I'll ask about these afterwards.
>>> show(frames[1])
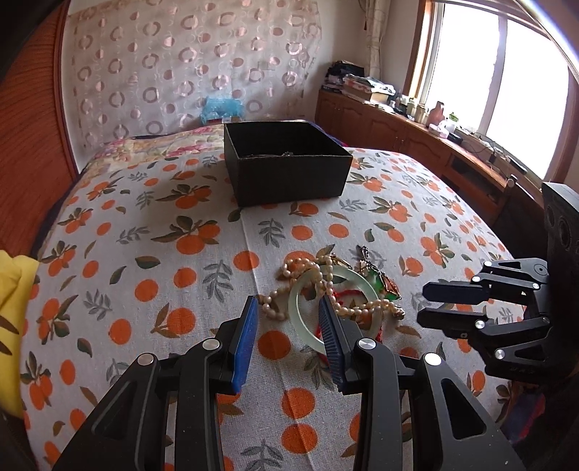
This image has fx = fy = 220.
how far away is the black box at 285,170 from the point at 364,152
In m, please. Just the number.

0.261

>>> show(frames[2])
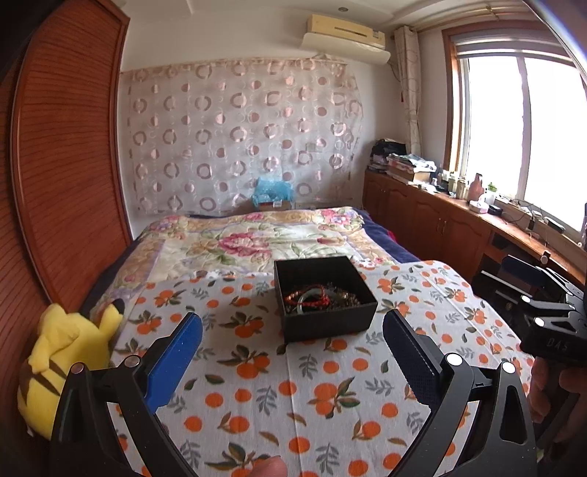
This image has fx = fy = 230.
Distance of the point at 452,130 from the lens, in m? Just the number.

1.391

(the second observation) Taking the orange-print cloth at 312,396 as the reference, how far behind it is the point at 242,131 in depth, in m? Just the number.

1.569

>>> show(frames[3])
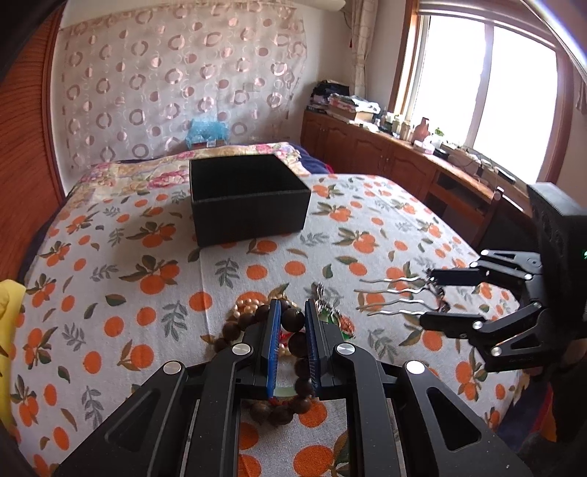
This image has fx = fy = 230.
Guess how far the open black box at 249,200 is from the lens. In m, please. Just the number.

0.215

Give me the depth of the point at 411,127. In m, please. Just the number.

1.368

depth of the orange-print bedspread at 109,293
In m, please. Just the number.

0.162

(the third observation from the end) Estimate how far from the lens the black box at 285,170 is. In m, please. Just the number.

0.211

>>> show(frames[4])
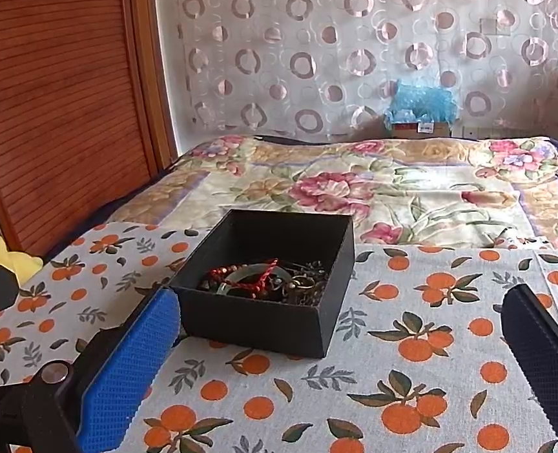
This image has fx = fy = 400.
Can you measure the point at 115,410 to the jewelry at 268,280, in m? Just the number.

0.275

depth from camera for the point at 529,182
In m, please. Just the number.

1.042

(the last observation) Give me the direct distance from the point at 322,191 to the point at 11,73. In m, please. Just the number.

0.968

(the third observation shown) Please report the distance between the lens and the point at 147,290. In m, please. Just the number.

0.176

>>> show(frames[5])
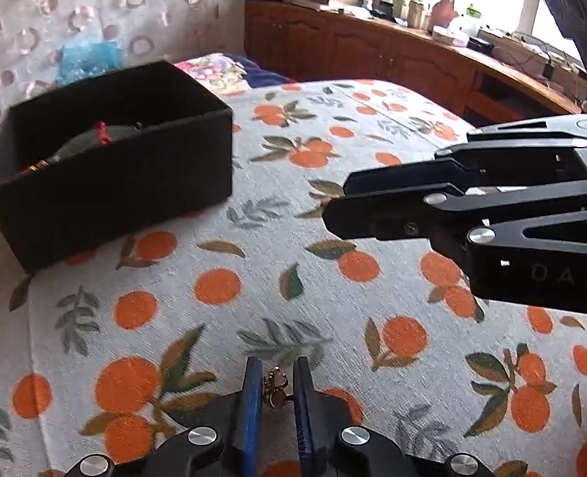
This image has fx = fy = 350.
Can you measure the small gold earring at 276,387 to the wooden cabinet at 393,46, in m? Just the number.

1.494

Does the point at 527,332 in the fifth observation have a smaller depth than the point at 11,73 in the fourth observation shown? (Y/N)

Y

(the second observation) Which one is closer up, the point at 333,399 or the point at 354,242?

point at 333,399

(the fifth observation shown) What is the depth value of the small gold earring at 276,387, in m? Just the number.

0.116

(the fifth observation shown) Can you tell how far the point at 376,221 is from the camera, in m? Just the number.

0.122

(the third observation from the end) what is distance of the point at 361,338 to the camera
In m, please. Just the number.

0.176

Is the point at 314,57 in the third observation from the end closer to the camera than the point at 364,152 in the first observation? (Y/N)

N

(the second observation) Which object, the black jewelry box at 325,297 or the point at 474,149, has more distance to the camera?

point at 474,149

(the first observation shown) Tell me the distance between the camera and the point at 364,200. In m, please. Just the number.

0.270

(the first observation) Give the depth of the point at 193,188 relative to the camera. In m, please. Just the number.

0.244

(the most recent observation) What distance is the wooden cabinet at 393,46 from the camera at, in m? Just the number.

1.264

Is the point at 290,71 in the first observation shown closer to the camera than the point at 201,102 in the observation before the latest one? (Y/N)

Y

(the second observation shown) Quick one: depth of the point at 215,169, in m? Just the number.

1.890

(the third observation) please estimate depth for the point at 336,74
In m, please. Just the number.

1.805

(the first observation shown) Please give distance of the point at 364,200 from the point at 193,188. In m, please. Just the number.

0.215

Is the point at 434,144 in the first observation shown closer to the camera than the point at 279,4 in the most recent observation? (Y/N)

Y

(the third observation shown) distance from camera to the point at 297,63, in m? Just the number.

1.600

